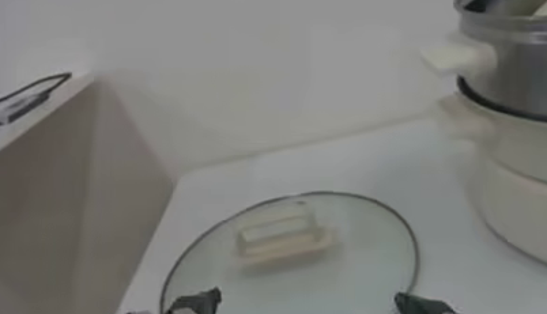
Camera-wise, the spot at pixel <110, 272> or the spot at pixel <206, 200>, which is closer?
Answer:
The spot at pixel <206, 200>
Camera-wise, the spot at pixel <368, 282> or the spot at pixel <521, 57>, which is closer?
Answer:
The spot at pixel <521, 57>
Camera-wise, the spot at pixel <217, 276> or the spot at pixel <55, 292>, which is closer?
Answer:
The spot at pixel <217, 276>
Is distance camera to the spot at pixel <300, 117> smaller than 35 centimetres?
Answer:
No
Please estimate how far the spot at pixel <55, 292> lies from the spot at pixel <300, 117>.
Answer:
63.8 centimetres
